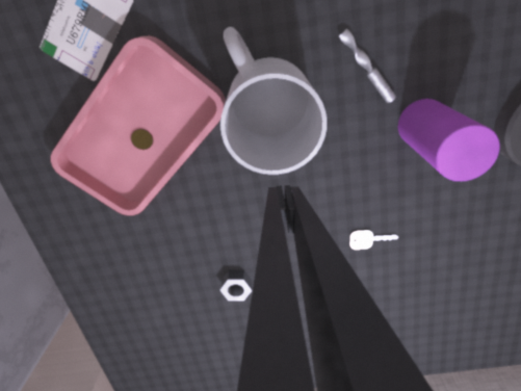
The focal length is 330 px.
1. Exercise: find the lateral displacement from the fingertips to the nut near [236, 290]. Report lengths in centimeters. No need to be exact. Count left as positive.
+3
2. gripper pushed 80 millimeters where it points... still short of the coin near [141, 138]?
Yes.
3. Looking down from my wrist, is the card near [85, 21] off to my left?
Yes.
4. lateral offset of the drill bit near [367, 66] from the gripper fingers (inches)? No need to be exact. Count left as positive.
-4
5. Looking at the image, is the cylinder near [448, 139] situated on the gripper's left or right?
right
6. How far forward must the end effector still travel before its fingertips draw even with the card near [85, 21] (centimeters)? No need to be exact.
20
